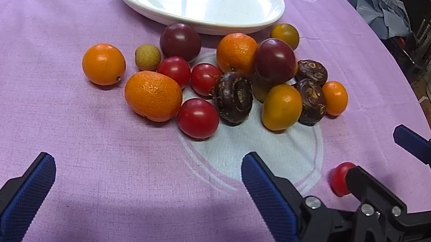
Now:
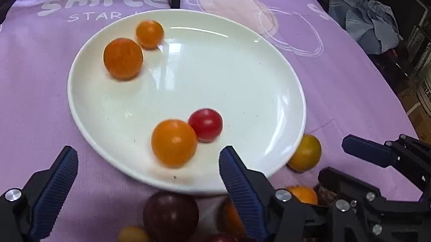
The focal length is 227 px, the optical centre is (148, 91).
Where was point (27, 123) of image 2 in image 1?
[76, 4]
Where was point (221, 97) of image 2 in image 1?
[220, 1]
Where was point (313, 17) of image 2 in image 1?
out of view
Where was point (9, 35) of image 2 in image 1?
out of view
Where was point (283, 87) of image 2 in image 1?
[270, 2]
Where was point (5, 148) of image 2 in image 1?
[56, 16]
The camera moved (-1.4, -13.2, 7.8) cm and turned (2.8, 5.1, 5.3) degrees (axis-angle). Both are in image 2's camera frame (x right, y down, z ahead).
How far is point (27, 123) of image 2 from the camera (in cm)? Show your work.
Match in image 1: (76, 4)
Lens distortion: too large to triangulate
Estimated depth ≈ 21.0 cm
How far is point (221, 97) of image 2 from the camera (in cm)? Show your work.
Match in image 1: (220, 1)
Lens distortion: too large to triangulate
Estimated depth ≈ 24.1 cm
